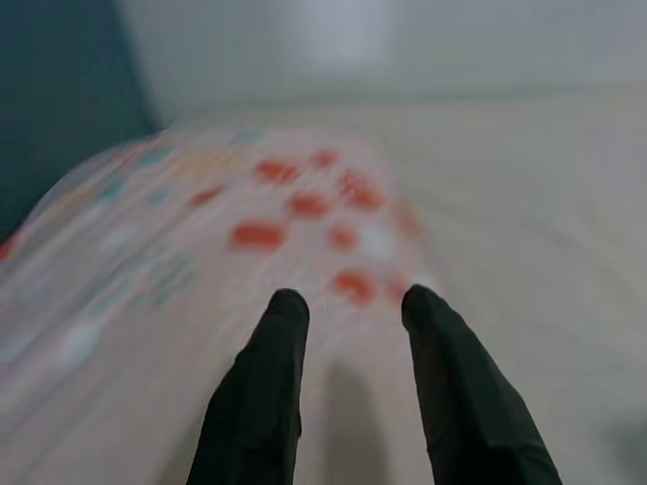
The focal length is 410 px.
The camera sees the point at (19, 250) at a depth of 25.1 cm.
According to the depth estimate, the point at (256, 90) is 79.8 cm from the camera.
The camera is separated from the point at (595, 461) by 27.7 cm.
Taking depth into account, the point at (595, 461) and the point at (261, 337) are 30.3 cm apart.
